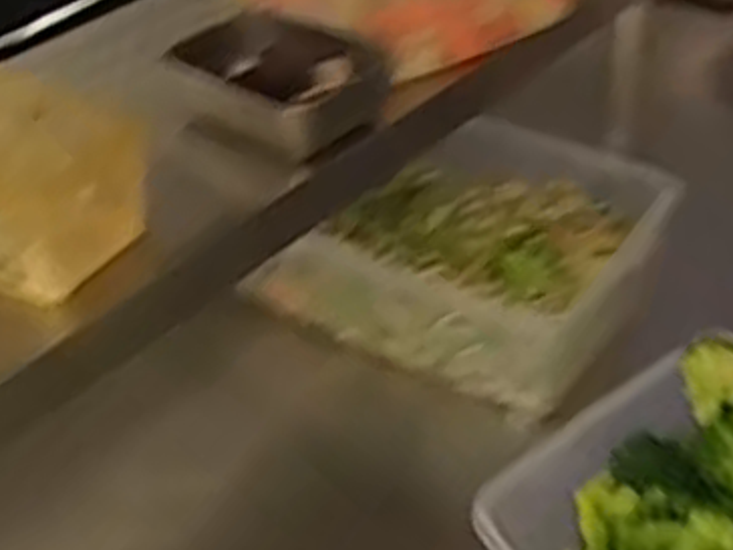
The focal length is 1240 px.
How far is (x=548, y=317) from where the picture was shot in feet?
3.21

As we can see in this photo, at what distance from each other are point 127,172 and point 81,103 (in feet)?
0.15

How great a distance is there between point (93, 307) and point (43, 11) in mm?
494

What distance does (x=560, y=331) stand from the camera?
0.98m

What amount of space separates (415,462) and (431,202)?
9.37 inches

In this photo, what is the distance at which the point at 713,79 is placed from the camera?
162.1 centimetres

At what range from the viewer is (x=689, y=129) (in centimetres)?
148.2

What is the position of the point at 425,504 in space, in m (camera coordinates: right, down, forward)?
(0.052, 0.198, 1.093)

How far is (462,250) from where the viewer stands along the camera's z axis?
1065 millimetres

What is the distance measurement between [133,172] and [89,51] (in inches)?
17.47

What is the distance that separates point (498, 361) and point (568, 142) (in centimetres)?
24.6

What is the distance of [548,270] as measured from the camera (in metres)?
1.04

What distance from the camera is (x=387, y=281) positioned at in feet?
3.34

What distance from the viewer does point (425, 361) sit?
105.0 cm

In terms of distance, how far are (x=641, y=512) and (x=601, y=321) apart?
11.28 inches

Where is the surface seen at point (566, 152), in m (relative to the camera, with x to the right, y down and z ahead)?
(0.185, -0.113, 1.135)

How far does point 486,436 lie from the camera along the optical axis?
1085 mm

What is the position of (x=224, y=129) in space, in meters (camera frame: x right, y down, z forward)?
(-0.091, -0.094, 0.794)
